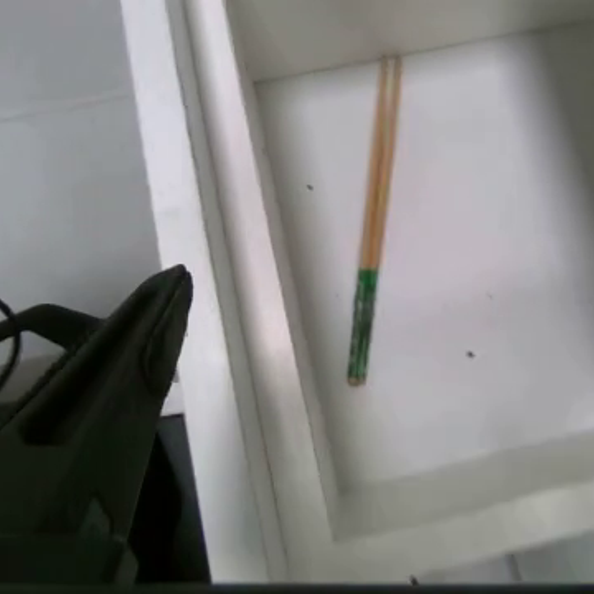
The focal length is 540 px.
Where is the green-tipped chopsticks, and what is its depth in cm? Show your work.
Location: (373, 215)
Edge pixels: (356, 385), (392, 57)
Size in the image = √((392 - 356)² + (385 - 57)²) = 330 px
True size ≈ 23.6 cm
Distance from the camera = focal length · true size / size in the image = 540 · 23.6 / 330 = 38.6 cm
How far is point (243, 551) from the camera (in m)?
0.164
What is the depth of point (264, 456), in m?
0.196
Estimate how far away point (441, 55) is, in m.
0.389
